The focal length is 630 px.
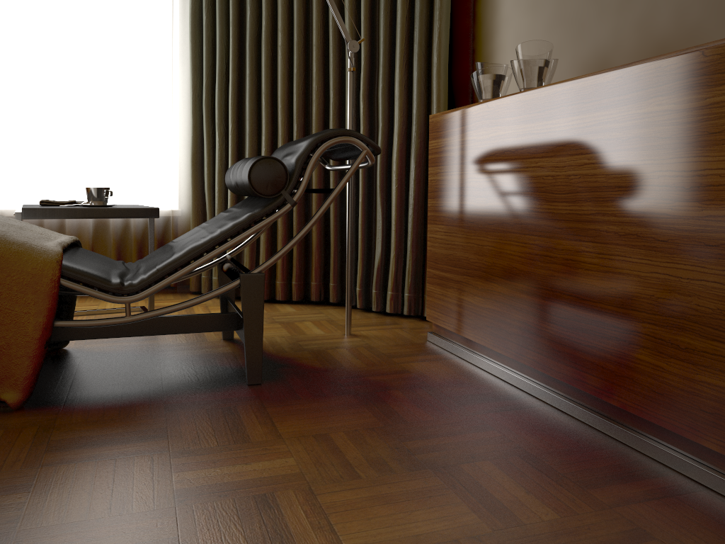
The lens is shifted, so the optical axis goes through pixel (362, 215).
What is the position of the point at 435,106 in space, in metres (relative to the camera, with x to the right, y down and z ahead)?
(0.34, -0.50, 2.87)

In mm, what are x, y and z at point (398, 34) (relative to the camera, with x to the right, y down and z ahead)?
(172, -856, 2952)

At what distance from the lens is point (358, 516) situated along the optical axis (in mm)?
1140

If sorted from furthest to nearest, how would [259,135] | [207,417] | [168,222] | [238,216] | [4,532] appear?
1. [168,222]
2. [259,135]
3. [238,216]
4. [207,417]
5. [4,532]

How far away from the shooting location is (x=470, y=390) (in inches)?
73.9

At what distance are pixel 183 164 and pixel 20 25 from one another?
1.10m

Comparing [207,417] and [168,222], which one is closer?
[207,417]

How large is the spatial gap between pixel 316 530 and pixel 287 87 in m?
2.50

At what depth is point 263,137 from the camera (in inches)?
129

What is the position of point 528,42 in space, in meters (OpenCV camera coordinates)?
(0.54, -0.56, 2.03)

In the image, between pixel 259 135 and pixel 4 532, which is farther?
pixel 259 135

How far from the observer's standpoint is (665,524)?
44.2 inches

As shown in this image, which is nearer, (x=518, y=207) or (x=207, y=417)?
(x=207, y=417)

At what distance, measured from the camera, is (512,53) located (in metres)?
2.70

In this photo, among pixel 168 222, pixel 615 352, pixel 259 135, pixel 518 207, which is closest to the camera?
pixel 615 352

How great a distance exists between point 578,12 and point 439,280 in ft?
3.65

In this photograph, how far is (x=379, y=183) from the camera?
3.00 metres

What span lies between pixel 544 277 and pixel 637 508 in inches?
27.4

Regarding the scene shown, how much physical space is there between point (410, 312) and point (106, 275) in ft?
4.82

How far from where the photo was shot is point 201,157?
353cm

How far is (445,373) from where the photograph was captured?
2.05m

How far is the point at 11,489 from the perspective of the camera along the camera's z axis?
48.2 inches

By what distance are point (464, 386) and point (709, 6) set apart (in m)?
1.30
